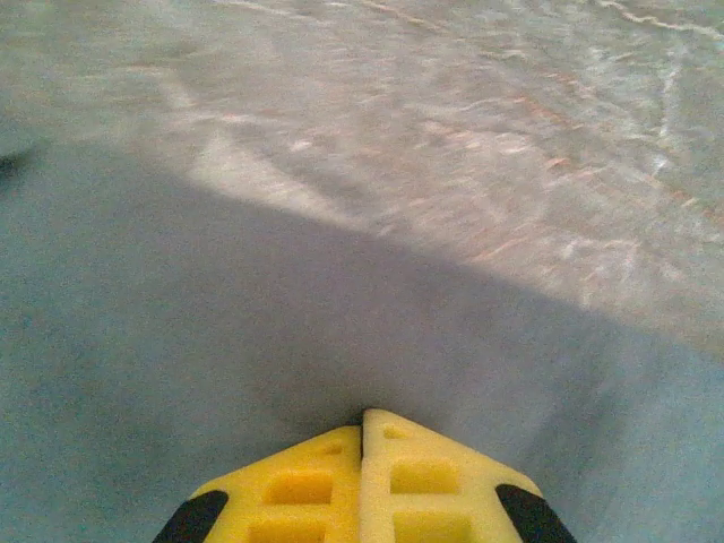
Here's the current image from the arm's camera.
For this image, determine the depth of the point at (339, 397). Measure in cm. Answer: Around 9.8 cm.
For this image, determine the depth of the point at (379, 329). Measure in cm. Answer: Around 9.9 cm.
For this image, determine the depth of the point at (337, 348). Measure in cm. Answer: Around 9.8 cm.
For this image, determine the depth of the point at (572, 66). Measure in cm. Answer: Around 10.5 cm.
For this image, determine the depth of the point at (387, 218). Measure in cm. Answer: Around 10.0 cm.
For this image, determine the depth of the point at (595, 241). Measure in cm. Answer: Around 10.5 cm.
